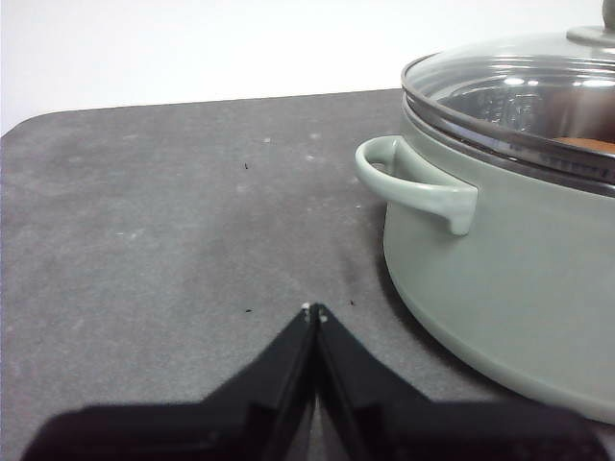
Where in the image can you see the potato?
(589, 143)

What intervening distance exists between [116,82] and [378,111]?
16.30 inches

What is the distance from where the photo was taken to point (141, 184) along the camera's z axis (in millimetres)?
474

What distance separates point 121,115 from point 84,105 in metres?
0.081

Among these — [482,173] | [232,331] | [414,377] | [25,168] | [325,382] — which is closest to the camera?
[325,382]

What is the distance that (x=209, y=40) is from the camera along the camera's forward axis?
68.9 centimetres

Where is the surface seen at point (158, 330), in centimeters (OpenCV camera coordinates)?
(-10.4, 6.7, 29.2)

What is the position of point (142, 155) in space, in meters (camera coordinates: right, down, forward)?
(-0.212, -0.094, 0.542)

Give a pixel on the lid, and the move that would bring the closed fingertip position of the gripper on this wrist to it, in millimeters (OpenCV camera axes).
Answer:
(509, 83), offset (144, -136, 191)

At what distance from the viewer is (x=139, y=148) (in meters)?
0.560

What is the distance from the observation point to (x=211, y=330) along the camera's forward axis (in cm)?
29.1

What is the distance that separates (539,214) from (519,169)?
2.0 centimetres

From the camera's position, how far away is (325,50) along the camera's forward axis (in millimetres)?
729

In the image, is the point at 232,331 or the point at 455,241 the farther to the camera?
the point at 232,331

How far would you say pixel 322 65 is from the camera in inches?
29.19

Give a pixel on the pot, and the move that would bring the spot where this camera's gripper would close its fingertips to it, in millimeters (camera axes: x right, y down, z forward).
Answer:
(509, 278), offset (87, -6, 62)

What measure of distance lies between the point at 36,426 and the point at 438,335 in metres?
0.226

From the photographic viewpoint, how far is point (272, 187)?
459 millimetres

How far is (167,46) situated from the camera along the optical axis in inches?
26.83

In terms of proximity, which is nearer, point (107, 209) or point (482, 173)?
point (482, 173)
